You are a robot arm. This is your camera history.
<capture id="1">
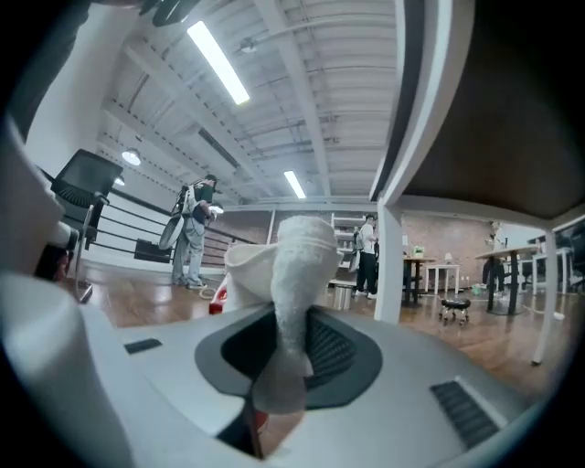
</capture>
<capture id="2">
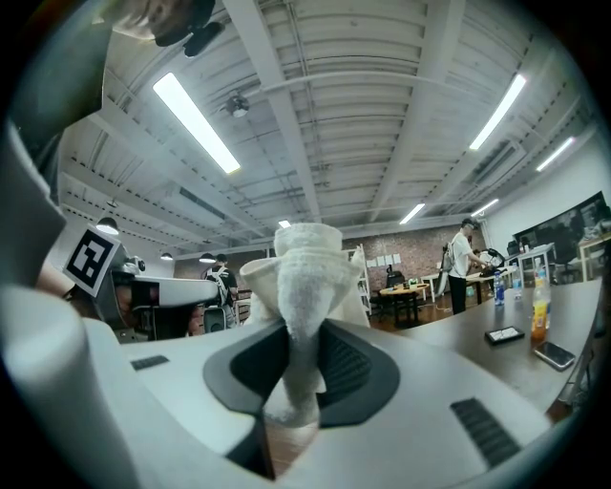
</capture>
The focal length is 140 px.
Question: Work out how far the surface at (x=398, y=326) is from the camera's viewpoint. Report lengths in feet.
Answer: 8.0 ft

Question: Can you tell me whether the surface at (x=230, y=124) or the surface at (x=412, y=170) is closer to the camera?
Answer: the surface at (x=230, y=124)

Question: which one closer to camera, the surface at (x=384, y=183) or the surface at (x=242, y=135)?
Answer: the surface at (x=242, y=135)

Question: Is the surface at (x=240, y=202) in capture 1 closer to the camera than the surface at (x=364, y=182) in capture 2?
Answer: no

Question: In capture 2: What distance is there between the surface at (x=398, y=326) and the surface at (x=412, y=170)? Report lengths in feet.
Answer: 10.7 ft

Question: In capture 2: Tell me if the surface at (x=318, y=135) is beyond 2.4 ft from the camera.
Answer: yes

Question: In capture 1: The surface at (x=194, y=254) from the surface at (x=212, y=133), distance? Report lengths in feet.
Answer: 7.8 ft

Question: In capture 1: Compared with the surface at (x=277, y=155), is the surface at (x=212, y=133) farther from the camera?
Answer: no

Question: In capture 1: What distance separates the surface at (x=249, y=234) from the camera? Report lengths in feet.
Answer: 16.8 ft

